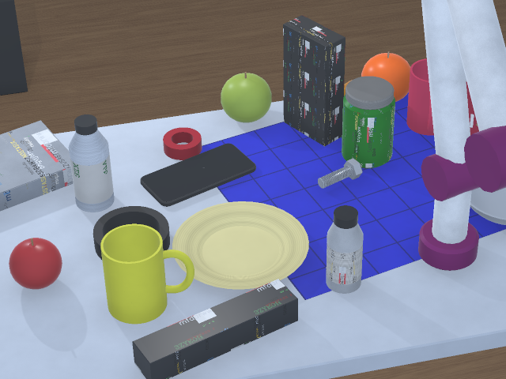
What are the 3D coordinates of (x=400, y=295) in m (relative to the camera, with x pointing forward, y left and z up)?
(1.595, -0.185, -0.134)

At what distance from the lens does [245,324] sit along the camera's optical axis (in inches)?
59.48

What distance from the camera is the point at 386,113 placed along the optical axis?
175.0 centimetres

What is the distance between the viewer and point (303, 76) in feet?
5.958

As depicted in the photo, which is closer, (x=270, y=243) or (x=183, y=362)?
(x=183, y=362)

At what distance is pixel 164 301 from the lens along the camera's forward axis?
1.572m

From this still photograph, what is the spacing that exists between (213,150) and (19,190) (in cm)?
28.5

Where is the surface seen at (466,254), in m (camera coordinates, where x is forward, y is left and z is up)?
(1.614, -0.271, -0.083)

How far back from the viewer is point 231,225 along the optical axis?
1.703 metres

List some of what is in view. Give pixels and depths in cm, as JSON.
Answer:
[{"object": "phone", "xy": [198, 174], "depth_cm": 178.9}]

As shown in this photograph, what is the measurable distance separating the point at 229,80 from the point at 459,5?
0.657 m

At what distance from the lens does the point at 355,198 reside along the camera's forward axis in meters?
1.753

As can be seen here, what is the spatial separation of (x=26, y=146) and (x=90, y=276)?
10.89 inches

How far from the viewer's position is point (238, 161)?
181.2 cm

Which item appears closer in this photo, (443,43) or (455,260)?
(443,43)

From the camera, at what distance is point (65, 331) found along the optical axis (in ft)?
5.102

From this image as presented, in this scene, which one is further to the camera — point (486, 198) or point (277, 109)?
point (277, 109)

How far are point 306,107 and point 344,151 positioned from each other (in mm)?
90
